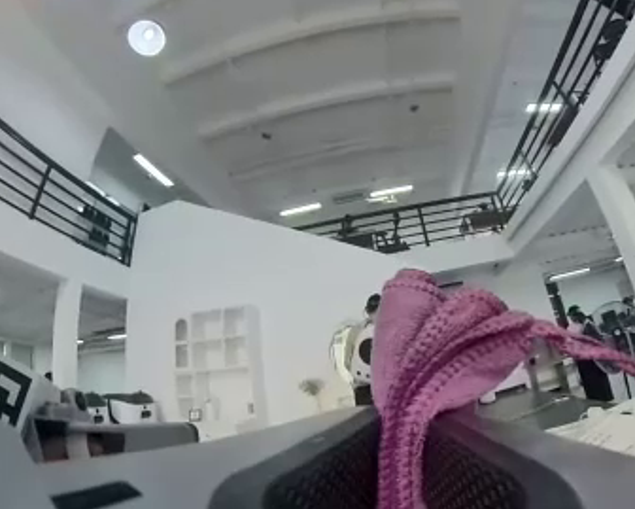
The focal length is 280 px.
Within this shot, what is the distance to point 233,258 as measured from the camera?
3.589 metres

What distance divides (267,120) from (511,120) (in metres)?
6.005

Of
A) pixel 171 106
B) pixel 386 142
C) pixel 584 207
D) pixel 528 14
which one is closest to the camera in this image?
pixel 584 207

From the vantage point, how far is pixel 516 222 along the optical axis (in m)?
3.634

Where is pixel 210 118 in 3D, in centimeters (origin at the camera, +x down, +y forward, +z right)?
(-303.6, 634.2, -252.7)

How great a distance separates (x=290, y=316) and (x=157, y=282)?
6.316 ft

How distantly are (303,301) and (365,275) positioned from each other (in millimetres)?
741

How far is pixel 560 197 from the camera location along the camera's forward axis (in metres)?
2.442

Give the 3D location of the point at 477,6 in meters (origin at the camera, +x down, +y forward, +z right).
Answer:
(-4.251, 3.399, 2.328)

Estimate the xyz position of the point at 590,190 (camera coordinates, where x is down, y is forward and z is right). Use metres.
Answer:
(-0.782, 2.189, 2.957)

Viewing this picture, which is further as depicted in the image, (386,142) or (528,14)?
(386,142)

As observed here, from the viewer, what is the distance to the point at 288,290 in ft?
10.686

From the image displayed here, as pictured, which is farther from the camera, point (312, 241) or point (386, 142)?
point (386, 142)

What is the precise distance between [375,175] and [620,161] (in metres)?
6.303

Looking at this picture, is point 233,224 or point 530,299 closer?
point 233,224

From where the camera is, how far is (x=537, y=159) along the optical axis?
3400mm

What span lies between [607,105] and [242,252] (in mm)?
4056

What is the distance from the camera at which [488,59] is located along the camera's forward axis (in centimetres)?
366.7

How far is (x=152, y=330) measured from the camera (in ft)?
11.451

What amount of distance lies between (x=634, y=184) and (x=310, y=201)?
798.9cm

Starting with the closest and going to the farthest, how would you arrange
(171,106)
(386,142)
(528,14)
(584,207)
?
(584,207)
(528,14)
(171,106)
(386,142)

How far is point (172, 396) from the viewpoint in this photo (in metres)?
3.104

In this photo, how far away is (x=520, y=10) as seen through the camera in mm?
2567
